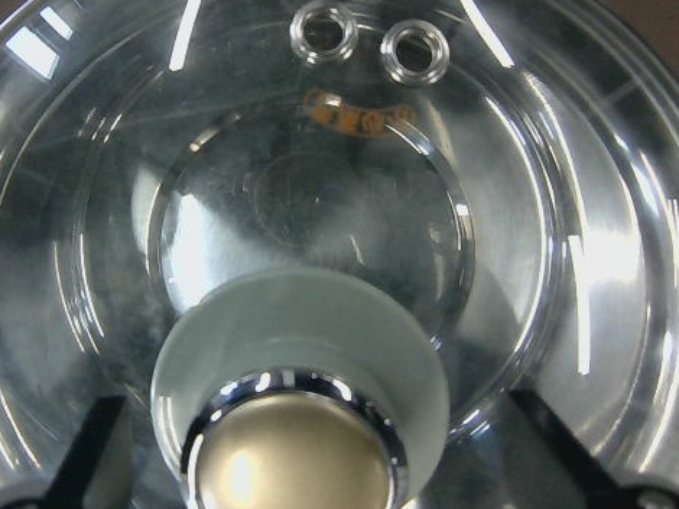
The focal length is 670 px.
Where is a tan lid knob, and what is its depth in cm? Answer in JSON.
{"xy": [293, 453], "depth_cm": 13.1}
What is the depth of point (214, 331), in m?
0.155
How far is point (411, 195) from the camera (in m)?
0.273
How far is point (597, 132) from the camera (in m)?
0.185
